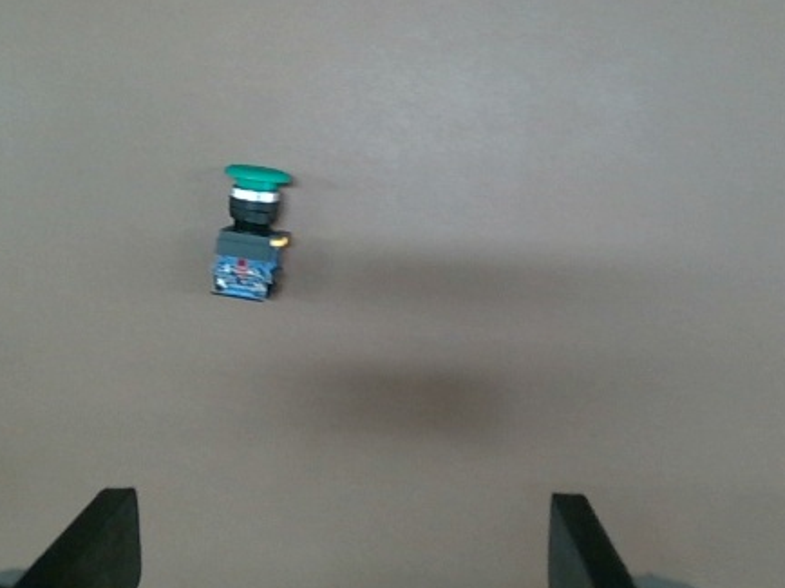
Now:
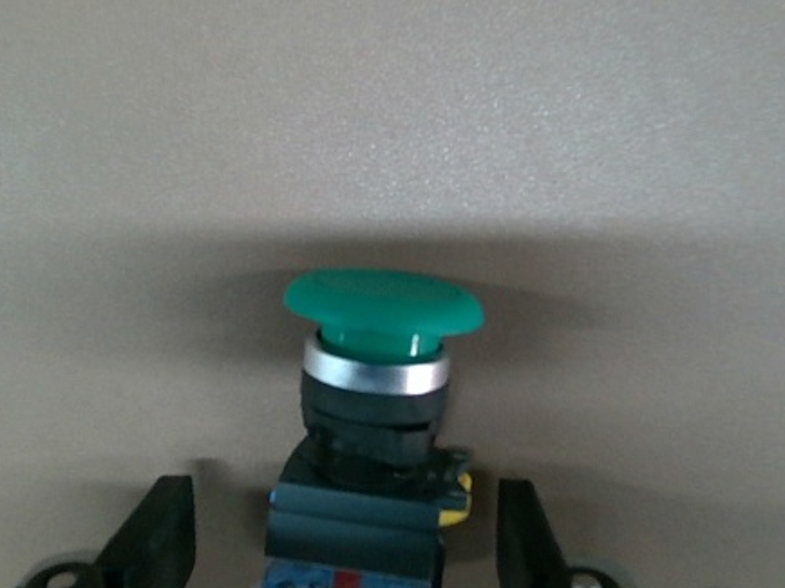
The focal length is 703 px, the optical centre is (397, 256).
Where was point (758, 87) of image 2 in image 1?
[392, 106]
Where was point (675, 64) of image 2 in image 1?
[365, 96]
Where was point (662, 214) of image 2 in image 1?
[359, 149]
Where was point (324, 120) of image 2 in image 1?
[243, 110]
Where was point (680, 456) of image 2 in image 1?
[364, 236]
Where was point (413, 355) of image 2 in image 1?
[266, 190]
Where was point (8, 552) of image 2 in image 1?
[118, 270]
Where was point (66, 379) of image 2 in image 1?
[143, 203]
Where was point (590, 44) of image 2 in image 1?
[336, 88]
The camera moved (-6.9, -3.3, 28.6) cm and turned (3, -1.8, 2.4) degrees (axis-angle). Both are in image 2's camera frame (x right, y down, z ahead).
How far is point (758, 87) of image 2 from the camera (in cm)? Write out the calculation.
In image 1: (392, 106)
Lens distortion: small
With the camera's turn undone = (392, 106) rotated by (-3, 1.8, -2.4) degrees = (409, 144)
Shift in x = 409 − 758 = -349 px
Pixels from centre = 409 − 397 = 12 px
Depth = (focal length × move right − pixels from centre × move ahead) / shift = (703 × (-6.9) − 12 × 28.6) / (-349) = (-4850.7 − 343.2) / (-349) = -5193.9 / (-349) = 14.9 cm
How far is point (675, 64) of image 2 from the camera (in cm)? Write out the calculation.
In image 1: (365, 96)
Lens distortion: small
With the camera's turn undone = (365, 96) rotated by (-3, 1.8, -2.4) degrees = (381, 135)
Shift in x = 381 − 675 = -294 px
Pixels from centre = 381 − 397 = -16 px
Depth = (focal length × move right − pixels from centre × move ahead) / shift = (703 × (-6.9) − (-16) × 28.6) / (-294) = (-4850.7 − (-457.6)) / (-294) = -4393.1 / (-294) = 14.9 cm
